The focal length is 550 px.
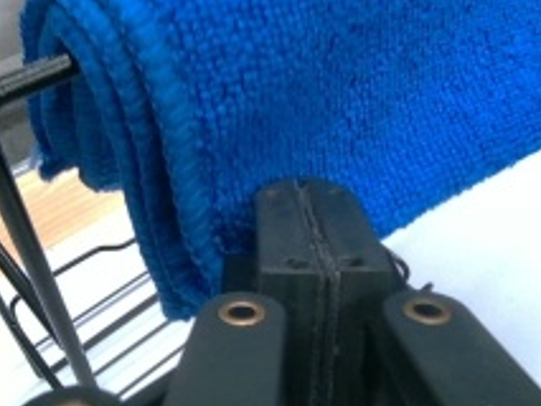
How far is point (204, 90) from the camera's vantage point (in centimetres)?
10.3

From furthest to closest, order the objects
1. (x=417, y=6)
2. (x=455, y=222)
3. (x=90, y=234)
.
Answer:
(x=455, y=222) → (x=90, y=234) → (x=417, y=6)

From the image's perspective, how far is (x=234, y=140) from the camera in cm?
11.0

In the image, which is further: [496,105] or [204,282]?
[496,105]

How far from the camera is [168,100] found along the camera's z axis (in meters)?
0.099

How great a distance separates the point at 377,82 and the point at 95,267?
11.17 inches

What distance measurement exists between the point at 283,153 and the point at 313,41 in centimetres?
2.4

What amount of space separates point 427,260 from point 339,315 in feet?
1.107

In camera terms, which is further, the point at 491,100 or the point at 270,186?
the point at 491,100

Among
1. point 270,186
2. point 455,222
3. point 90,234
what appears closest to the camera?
point 270,186

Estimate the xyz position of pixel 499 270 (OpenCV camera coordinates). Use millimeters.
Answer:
(162, 47, 400)

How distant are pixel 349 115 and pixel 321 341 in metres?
0.063

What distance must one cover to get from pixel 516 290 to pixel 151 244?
33.7cm

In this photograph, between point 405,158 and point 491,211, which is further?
point 491,211

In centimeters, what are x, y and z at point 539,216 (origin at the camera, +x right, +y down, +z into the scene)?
(21.0, 1.1, 44.1)

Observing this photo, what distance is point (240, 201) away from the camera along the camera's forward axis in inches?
4.18

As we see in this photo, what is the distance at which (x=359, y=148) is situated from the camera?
0.129 metres

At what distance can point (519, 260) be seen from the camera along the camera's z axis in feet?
1.338

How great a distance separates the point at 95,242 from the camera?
1.242ft

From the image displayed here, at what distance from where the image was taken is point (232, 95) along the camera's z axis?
10.7 cm

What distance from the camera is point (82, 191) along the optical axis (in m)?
0.424

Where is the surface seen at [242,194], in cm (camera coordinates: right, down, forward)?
(-0.6, -0.2, 10.7)

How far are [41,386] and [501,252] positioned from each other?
0.323 meters
